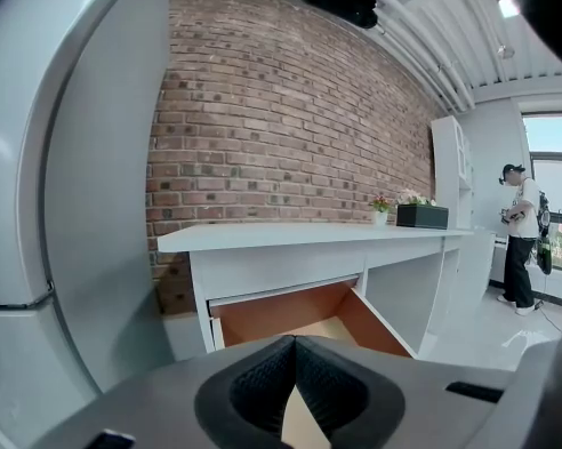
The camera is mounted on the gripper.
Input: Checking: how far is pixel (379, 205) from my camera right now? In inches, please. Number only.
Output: 31.0
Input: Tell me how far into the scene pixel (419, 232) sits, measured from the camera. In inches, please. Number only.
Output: 12.7
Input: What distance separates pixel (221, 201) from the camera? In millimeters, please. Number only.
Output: 759
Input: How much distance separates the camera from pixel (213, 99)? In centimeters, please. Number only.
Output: 72.2
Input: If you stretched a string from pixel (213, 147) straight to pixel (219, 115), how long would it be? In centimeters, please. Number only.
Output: 16.1
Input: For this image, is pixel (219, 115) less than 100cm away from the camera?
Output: yep
